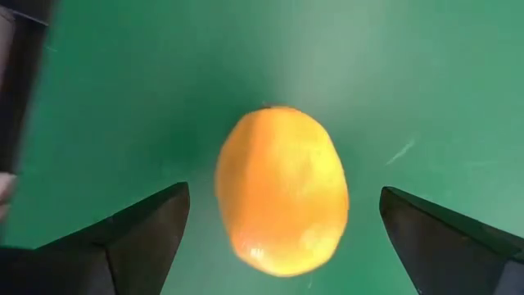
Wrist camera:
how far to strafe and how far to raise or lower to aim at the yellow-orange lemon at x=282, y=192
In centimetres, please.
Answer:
Move 0.4 cm to the left and 1.0 cm up to align with the yellow-orange lemon at x=282, y=192.
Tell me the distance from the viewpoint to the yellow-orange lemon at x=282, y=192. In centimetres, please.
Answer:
Depth: 9.0 cm.
